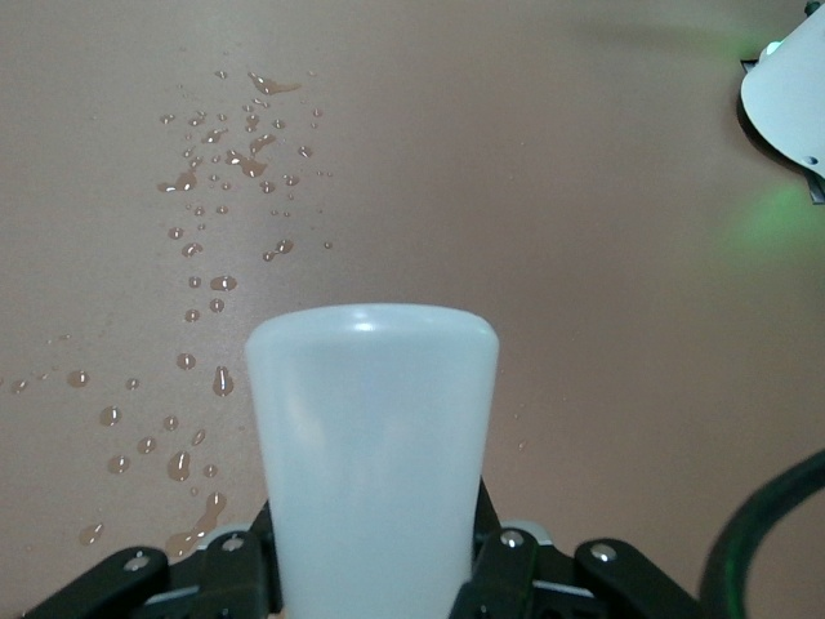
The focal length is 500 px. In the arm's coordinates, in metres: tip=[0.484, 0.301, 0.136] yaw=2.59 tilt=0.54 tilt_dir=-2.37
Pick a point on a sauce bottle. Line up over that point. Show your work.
Sauce bottle: at (371, 437)
Going straight down, the gripper lands at: (382, 493)
Gap right in the image ≈ -0.007 m
Gap up in the image ≈ 0.008 m
Image right, in the arm's axes = (cos(yaw), sin(yaw)) = (cos(2.59), sin(2.59)) = (-0.852, 0.524)
Image up, in the arm's axes = (-sin(yaw), cos(yaw)) = (-0.524, -0.852)
Move = gap right × image right + gap up × image up = -0.007 × (-0.852, 0.524) + 0.008 × (-0.524, -0.852) = (0.002, -0.010) m
Target = tip + move = (0.484, 0.301) + (0.002, -0.010) = (0.486, 0.291) m
Distance to move = √(0.002² + (-0.010)²) = 0.010 m
Lined up already (within 0.02 m)? 0.010 < 0.02, so yes
